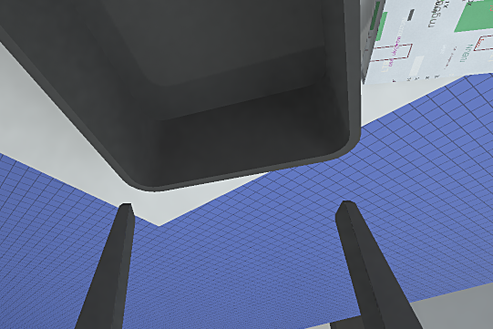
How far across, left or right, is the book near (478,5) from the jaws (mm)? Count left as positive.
-139

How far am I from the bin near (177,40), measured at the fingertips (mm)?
143

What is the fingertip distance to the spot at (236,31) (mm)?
139

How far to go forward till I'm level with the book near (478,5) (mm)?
124

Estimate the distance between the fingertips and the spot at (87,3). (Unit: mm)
157

